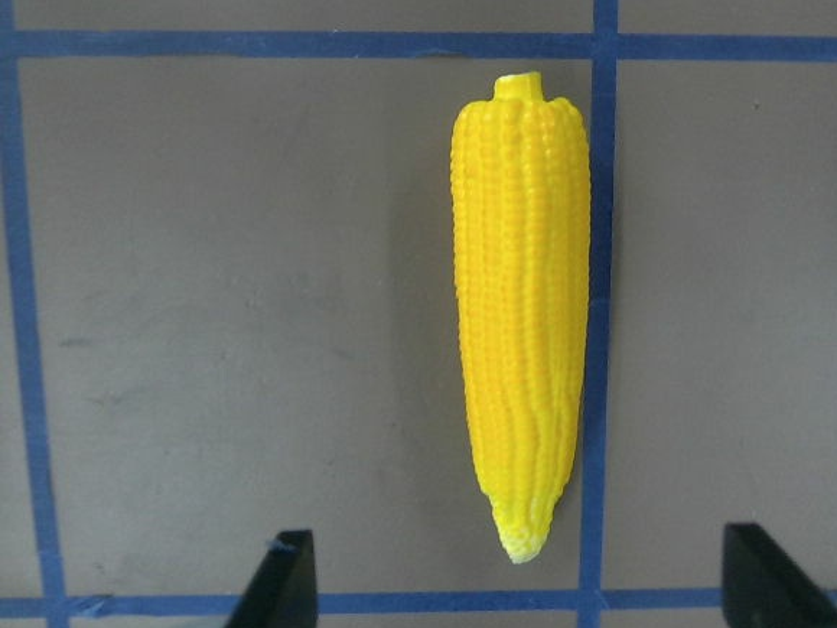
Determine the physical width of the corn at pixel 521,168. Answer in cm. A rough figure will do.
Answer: 5 cm
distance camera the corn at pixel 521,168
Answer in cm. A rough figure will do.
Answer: 23 cm
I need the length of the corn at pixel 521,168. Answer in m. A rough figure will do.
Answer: 0.18 m
